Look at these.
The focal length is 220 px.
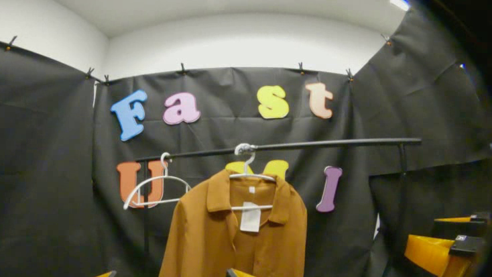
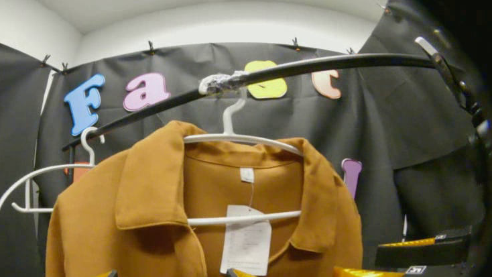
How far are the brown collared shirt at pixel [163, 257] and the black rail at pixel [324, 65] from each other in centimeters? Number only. 25.9
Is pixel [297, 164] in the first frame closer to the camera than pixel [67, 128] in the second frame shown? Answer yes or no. No.
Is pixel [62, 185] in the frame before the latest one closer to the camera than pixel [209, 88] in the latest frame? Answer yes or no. No.
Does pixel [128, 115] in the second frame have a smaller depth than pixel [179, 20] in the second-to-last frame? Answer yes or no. Yes.
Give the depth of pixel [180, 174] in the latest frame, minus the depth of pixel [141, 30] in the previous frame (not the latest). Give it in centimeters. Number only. -166.4
